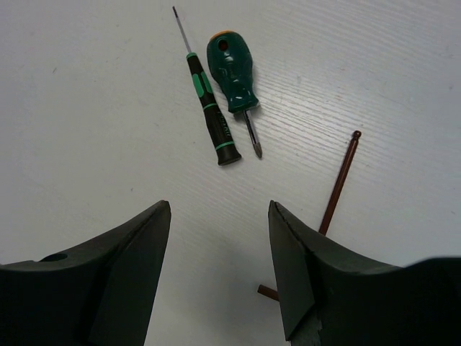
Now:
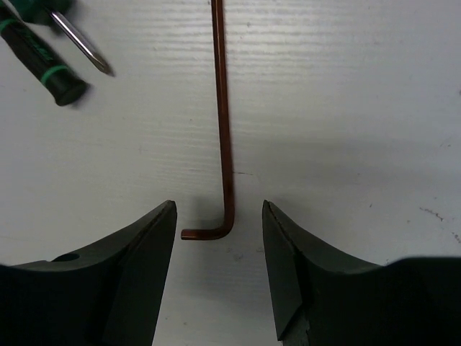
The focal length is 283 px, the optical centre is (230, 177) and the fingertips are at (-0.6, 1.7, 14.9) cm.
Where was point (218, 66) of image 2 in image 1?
[339, 182]
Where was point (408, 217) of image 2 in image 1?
out of view
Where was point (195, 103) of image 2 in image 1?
[309, 200]
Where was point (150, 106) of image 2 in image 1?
[277, 188]
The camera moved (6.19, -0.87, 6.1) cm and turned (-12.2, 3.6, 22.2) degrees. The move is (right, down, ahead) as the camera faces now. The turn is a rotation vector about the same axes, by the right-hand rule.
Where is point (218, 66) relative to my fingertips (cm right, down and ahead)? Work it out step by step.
In image 1: (339, 182)
Lens distortion: small
Without the rotation = (339, 182) rotated by (12.2, -3.6, -22.2) degrees = (305, 84)
Shift in x = 305 - 218 = 87 px
Pixels from centre = 305 - 230 = 75 px
Depth = (focal length * move right - pixels from centre * move ahead) / shift = (283 * 6.19 - 75 * 6.1) / 87 = (1751.77 - 457.5) / 87 = 1294.27 / 87 = 14.9 cm
Right of the camera = (x - centre x) * depth / focal length = (218 - 230) * 14.9 / 283 = -0.6 cm
Down from the camera = (y - centre y) * depth / focal length = (66 - 177) * 14.9 / 283 = -5.8 cm
From the fingertips = (right, down, depth) - fingertips = (-0.6, -5.8, 14.9) - (-0.6, 1.7, 14.9) = (0.0, -7.5, 0.0) cm
Would the fingertips close on that exact spot? no
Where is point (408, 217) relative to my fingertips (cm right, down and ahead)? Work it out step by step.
In image 1: out of view, so can't triangulate
Depth by eye ≈ 16.3 cm
Right of the camera = (x - centre x) * depth / focal length = (408 - 230) * 16.3 / 283 = 10.3 cm
Down from the camera = (y - centre y) * depth / focal length = (217 - 177) * 16.3 / 283 = 2.3 cm
From the fingertips = (right, down, depth) - fingertips = (10.3, 2.3, 16.3) - (-0.6, 1.7, 14.9) = (10.9, 0.6, 1.4) cm
Would the fingertips close on that exact spot? no
